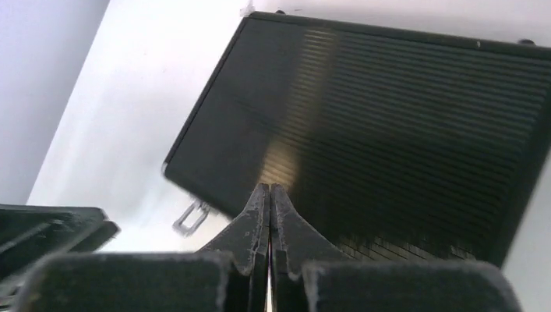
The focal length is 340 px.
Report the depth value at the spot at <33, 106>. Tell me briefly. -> 63.5 cm or so.
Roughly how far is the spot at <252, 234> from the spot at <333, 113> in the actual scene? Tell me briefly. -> 20.0 cm
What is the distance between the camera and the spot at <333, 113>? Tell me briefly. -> Close to 27.4 cm.
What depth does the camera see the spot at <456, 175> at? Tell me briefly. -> I'd say 21.6 cm.
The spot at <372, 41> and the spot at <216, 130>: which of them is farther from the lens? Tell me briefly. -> The spot at <216, 130> is farther.
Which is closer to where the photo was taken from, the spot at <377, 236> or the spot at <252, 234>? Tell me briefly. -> The spot at <252, 234>, by the look of it.
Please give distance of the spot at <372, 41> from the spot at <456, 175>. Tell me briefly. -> Around 13.0 cm, point to point.
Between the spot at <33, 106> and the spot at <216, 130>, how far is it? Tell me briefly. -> My estimate is 51.3 cm.
